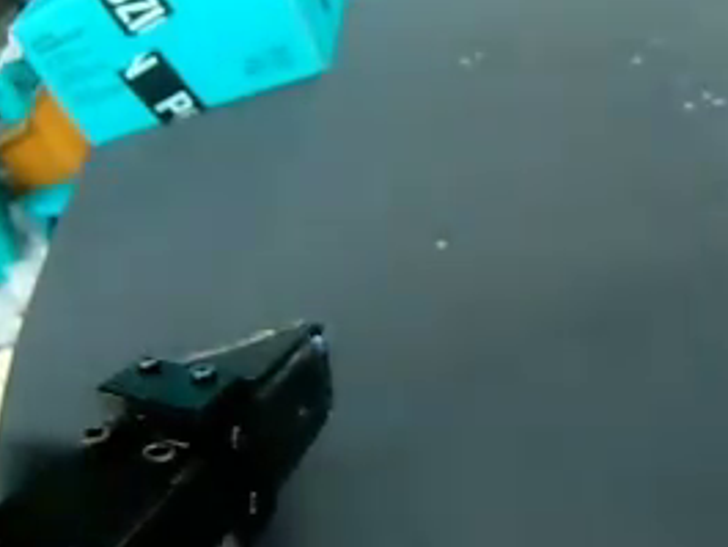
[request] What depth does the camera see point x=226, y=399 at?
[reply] about 8.7 centimeters
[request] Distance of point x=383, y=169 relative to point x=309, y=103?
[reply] about 11.4 centimeters
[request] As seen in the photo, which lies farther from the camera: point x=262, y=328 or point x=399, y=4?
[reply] point x=399, y=4
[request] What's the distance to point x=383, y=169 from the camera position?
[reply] about 39.1 centimeters
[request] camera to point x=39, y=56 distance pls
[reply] about 46.5 centimeters
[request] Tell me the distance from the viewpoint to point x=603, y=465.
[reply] about 24.3 centimeters
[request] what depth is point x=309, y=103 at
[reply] about 46.2 centimeters
